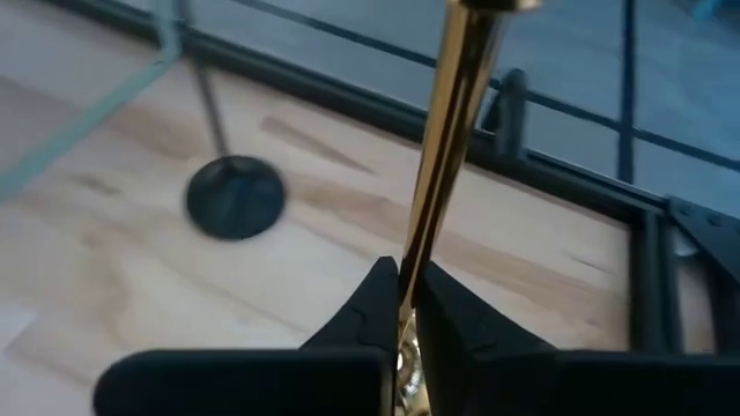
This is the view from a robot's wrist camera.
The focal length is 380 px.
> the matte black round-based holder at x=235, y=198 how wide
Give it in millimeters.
~66 millimeters
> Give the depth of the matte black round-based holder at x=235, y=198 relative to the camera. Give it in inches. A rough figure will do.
~10 inches
